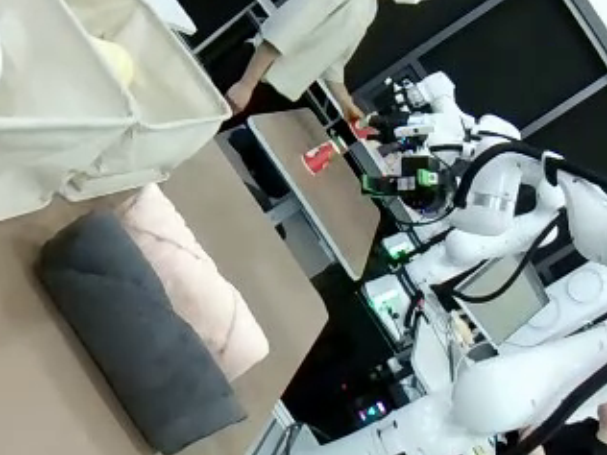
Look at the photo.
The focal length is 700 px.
[INFO] depth at the spot at (8, 448) (centimetres): 41.8
[INFO] the grey towel at (139, 331) distance to camera (centimetres): 53.3
[INFO] measured distance the spot at (577, 47) to the grey towel at (139, 331) (centimetres): 430.2
